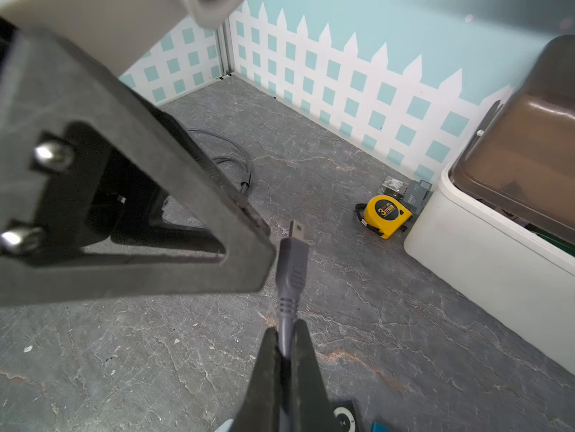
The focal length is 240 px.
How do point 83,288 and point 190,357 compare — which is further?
point 190,357

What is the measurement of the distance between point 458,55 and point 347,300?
34.7cm

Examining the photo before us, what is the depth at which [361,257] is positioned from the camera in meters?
0.346

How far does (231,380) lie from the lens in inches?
10.23

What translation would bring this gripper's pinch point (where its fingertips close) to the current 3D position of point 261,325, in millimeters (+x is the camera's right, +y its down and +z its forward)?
(-30, 74, 196)

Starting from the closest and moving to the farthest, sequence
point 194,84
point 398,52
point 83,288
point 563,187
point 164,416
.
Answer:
1. point 83,288
2. point 563,187
3. point 164,416
4. point 398,52
5. point 194,84

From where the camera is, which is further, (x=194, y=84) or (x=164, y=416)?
(x=194, y=84)

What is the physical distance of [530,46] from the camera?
28.8 cm

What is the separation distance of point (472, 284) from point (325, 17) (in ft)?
1.513

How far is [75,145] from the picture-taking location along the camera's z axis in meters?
0.063

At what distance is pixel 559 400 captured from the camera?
26.1cm

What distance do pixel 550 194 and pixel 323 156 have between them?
12.41 inches

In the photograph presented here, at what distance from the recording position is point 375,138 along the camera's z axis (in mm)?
493

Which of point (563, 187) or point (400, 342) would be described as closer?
point (563, 187)

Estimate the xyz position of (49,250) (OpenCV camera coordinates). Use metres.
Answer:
(-0.067, 0.009, 0.067)

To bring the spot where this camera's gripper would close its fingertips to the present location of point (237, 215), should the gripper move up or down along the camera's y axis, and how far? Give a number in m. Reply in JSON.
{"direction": "up", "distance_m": 0.048}

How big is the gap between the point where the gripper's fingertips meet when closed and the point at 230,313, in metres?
0.222

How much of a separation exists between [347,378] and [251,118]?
1.558 feet

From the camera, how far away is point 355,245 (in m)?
0.357

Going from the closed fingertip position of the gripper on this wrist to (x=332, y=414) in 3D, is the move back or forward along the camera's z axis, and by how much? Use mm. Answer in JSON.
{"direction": "back", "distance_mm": 36}

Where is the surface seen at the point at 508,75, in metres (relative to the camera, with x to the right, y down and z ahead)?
(0.283, -0.168, 0.313)

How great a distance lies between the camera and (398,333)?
0.958 feet

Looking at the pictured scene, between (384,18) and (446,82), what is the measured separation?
5.26 inches

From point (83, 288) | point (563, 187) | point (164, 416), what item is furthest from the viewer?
point (164, 416)

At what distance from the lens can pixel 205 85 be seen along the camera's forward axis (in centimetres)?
63.1

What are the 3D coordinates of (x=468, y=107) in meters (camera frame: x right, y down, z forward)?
(0.266, -0.150, 0.361)

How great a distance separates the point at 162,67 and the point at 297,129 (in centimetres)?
38.6
